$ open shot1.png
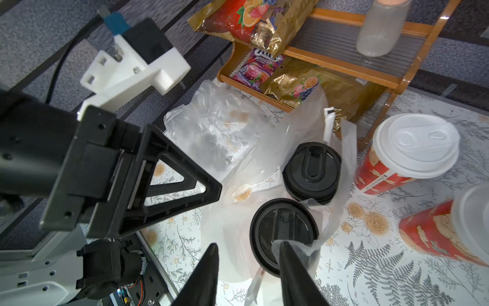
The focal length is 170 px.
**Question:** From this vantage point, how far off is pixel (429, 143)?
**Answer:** 21.7 centimeters.

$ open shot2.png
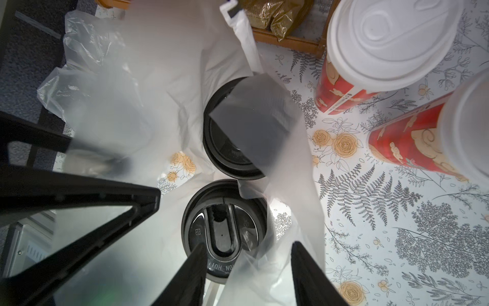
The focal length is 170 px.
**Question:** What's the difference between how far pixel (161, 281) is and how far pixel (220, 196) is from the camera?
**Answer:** 20.6 centimeters.

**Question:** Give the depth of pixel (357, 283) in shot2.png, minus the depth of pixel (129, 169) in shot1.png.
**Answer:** 17.4 centimeters.

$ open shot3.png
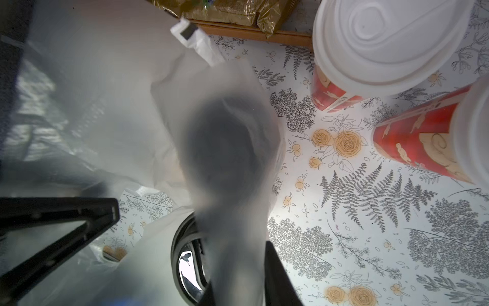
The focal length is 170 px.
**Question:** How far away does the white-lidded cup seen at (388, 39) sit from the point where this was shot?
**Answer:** 10.7 centimeters.

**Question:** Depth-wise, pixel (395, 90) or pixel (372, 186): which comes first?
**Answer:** Pixel (395, 90).

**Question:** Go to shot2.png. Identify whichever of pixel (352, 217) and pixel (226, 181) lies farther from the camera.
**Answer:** Pixel (352, 217).

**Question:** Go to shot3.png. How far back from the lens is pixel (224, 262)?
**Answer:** 7.7 centimeters.

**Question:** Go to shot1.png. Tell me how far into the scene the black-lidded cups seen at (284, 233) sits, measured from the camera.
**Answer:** 21.2 centimeters.

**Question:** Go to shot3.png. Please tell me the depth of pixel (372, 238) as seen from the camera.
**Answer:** 27.5 centimeters.

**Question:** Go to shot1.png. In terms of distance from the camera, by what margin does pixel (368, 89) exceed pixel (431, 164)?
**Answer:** 19.3 centimeters.

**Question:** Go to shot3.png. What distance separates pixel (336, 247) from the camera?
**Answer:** 28.8 centimeters.

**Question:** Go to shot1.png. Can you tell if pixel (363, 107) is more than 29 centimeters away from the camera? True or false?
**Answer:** True.

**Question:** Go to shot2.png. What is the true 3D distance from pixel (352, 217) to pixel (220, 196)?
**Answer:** 25.8 centimeters.

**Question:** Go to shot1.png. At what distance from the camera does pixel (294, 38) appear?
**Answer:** 39.5 centimeters.

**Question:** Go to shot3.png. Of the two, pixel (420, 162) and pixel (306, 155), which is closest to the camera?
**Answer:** Pixel (420, 162).

